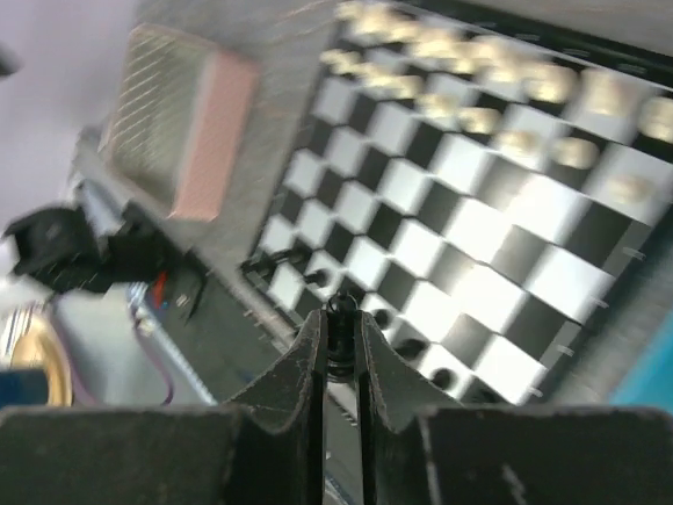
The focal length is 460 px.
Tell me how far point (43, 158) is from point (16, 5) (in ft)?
0.697

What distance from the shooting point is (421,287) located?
0.315 meters

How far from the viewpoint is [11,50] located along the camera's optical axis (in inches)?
24.26

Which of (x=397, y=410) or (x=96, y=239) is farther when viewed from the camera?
(x=96, y=239)

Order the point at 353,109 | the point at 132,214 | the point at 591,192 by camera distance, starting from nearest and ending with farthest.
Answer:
the point at 591,192
the point at 353,109
the point at 132,214

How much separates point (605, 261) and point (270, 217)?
10.71 inches

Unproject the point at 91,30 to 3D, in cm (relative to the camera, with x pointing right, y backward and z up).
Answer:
(-35.3, -66.1, 31.8)

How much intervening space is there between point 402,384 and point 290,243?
0.319 meters

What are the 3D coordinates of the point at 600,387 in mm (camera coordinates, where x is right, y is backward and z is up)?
(154, -257, -78)

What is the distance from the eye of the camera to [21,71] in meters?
0.636

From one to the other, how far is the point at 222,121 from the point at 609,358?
384mm

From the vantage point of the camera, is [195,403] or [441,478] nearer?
[441,478]

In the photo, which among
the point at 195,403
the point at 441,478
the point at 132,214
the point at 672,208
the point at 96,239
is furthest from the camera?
the point at 132,214

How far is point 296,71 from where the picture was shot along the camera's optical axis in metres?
0.420

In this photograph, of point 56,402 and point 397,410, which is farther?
point 56,402

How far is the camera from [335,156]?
367 mm

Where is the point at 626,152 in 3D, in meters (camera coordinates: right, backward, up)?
(0.154, -0.237, 0.053)

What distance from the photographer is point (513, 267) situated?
0.275 m

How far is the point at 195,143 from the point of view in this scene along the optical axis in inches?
17.33

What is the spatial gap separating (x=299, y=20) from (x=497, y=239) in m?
0.280

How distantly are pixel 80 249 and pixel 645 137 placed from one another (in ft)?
1.555

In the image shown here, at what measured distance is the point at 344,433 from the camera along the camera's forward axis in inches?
14.89

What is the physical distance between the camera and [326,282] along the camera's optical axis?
37.1 centimetres
